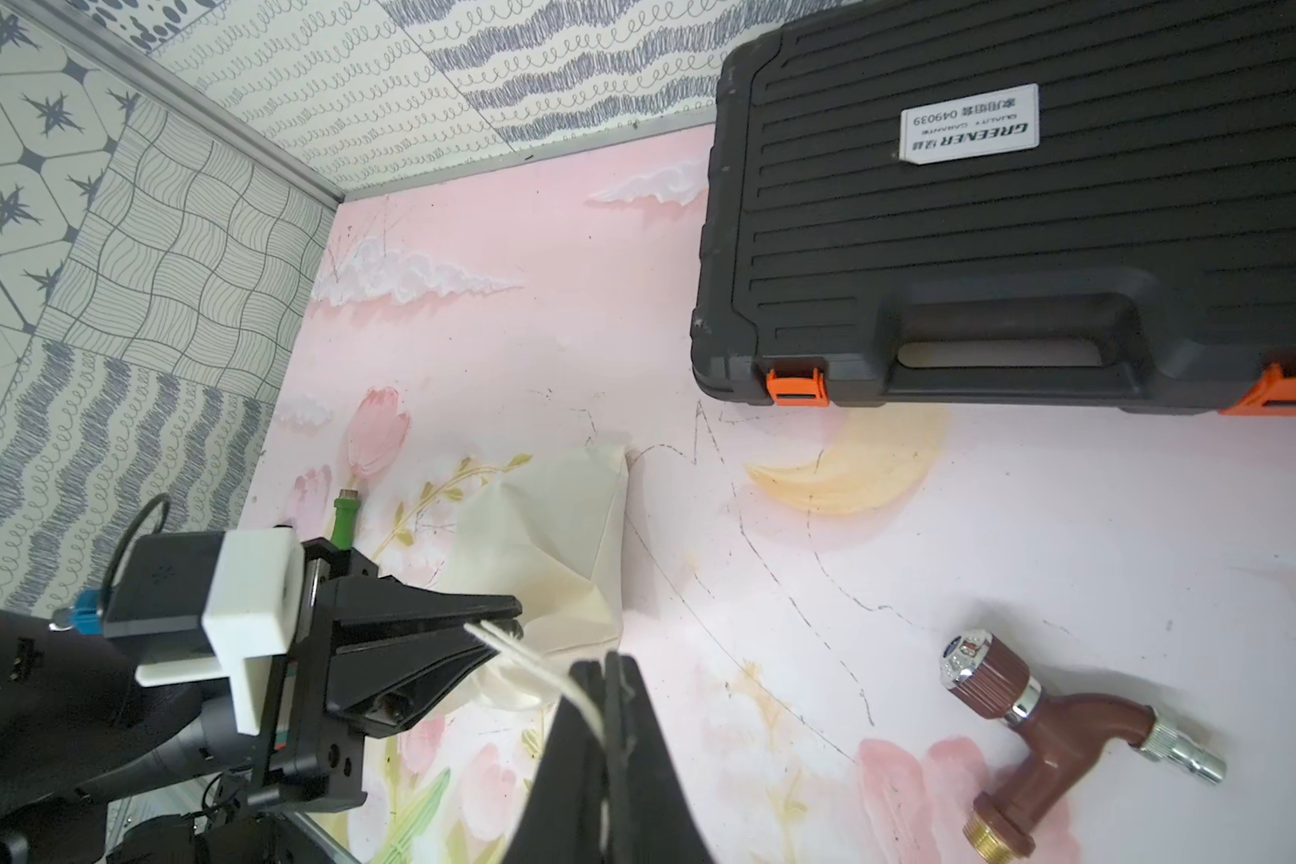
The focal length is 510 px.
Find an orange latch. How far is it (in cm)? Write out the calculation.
Pixel: (797, 392)
Endpoints: (768, 389), (825, 387)
Size in pixels = √((825 − 768)² + (389 − 387)²) = 57 px
True size ≈ 3.6 cm
Depth = focal length × true size / size in pixels = 510 × 3.6 / 57 = 32.2 cm
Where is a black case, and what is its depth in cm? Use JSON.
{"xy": [1149, 236], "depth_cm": 25.9}
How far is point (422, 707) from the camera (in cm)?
25.1
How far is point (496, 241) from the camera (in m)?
0.624
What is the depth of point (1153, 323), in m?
0.253
